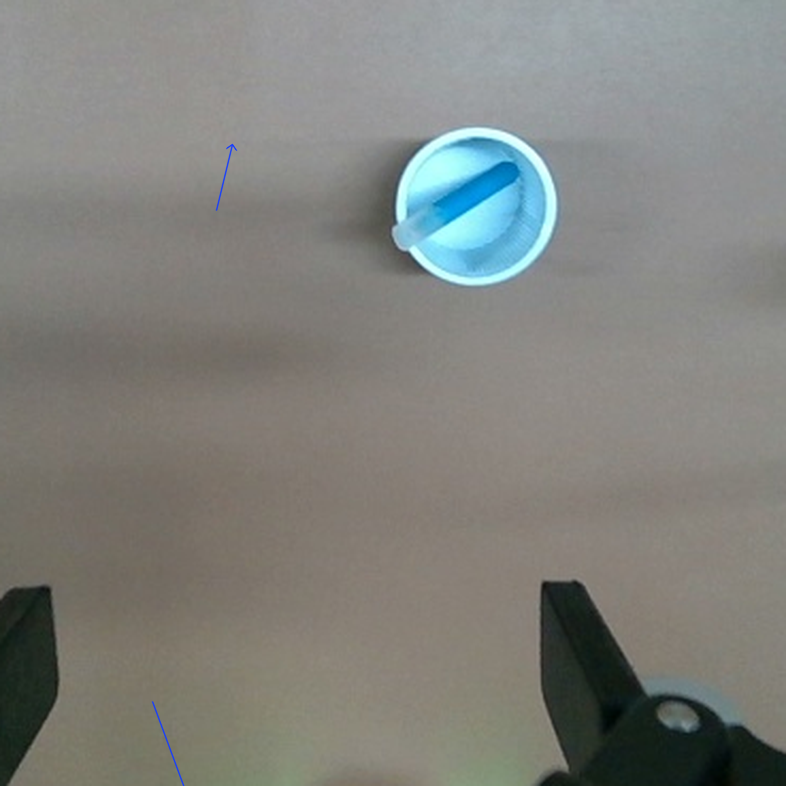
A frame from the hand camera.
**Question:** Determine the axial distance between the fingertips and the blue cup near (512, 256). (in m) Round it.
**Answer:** 0.33 metres

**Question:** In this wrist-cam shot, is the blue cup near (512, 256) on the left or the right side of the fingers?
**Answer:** right

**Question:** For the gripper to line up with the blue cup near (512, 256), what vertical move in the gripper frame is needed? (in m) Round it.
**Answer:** 0.05 metres up

